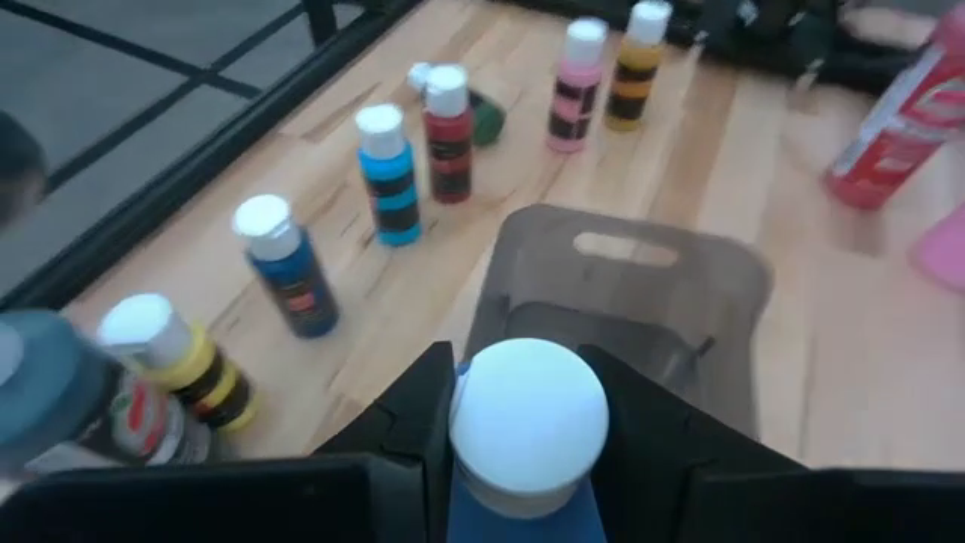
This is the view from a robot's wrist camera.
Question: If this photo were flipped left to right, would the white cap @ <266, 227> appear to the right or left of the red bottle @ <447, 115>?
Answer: right

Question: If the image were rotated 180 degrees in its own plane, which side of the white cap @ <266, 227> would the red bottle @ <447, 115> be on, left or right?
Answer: left

